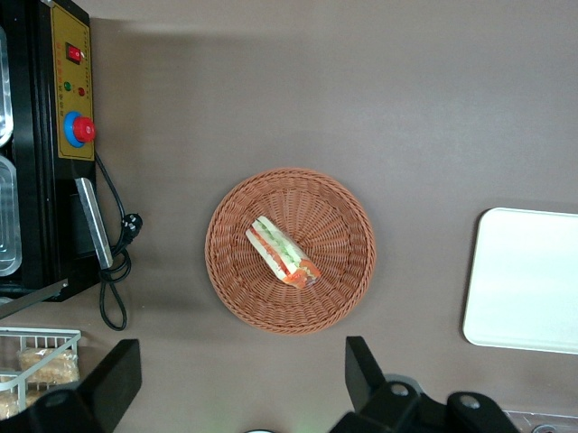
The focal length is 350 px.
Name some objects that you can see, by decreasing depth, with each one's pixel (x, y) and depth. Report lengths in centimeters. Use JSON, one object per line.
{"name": "white wire basket", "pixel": [13, 340], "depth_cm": 69.6}
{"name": "white tray", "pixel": [523, 293], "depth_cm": 65.6}
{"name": "packaged bread", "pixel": [63, 369], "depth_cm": 65.2}
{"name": "brown wicker basket", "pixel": [330, 225], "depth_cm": 63.7}
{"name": "wrapped sandwich", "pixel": [290, 264], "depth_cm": 53.3}
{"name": "black toaster oven", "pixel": [47, 128], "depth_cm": 51.9}

